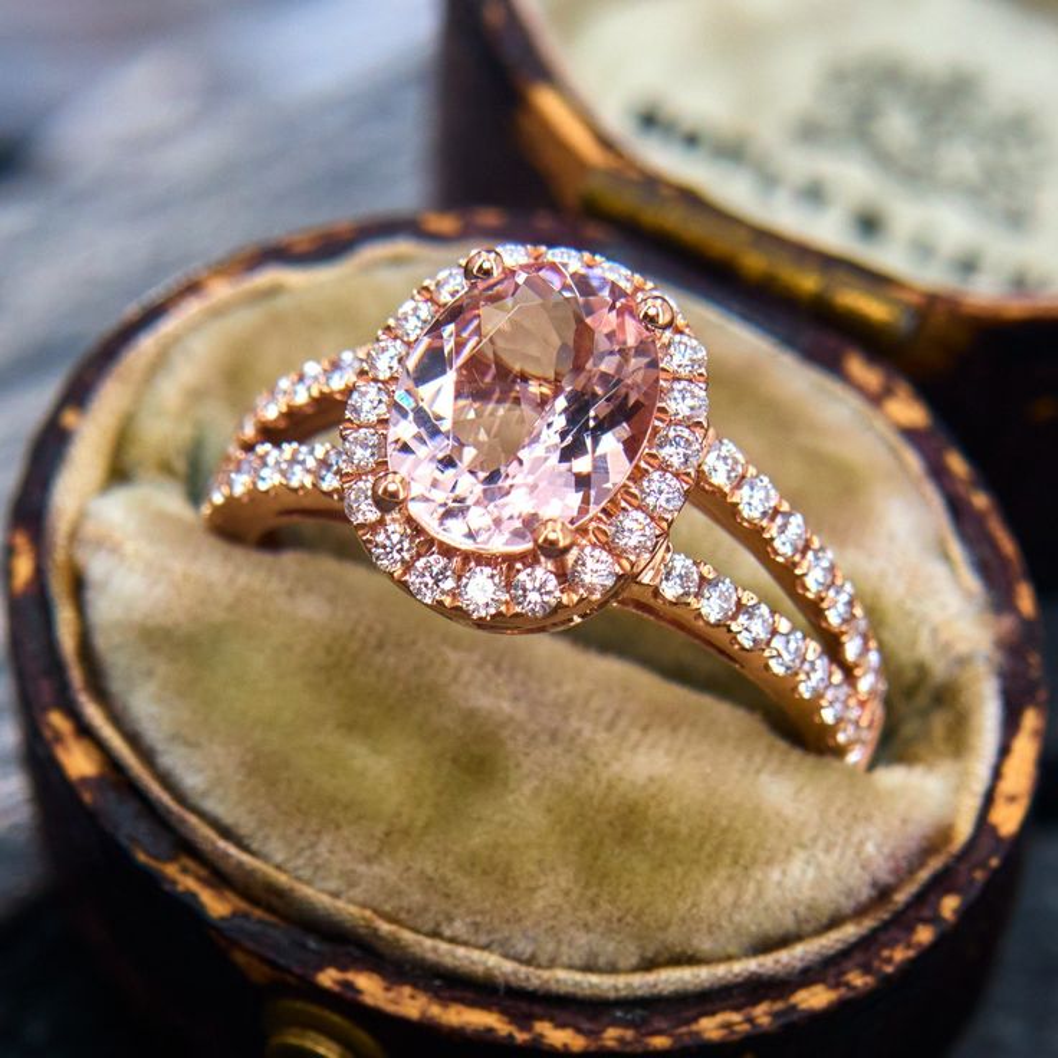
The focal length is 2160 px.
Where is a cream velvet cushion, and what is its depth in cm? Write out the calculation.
Location: (512, 730)
Endpoints: (59, 558), (972, 817)
Apparent span = √((972 − 59)² + (817 − 558)²) = 949 px
True span ≈ 2.7 cm
Distance = focal length × true span ÷ apparent span = 2160 × 2.7 ÷ 949 = 6.1 cm
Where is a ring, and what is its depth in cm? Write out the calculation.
Location: (554, 480)
Endpoints: (306, 365), (876, 641)
Apparent span = √((876 − 306)² + (641 − 365)²) = 633 px
True span ≈ 1.7 cm
Distance = focal length × true span ÷ apparent span = 2160 × 1.7 ÷ 633 = 5.8 cm
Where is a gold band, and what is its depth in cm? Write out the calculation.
Location: (657, 592)
Endpoints: (243, 431), (876, 656)
Apparent span = √((876 − 243)² + (656 − 431)²) = 672 px
True span ≈ 1.9 cm
Distance = focal length × true span ÷ apparent span = 2160 × 1.9 ÷ 672 = 6.1 cm
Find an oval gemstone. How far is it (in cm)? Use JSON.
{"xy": [523, 406], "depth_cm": 5.9}
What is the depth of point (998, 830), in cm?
6.0
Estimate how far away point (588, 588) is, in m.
0.058
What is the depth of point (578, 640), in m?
0.066
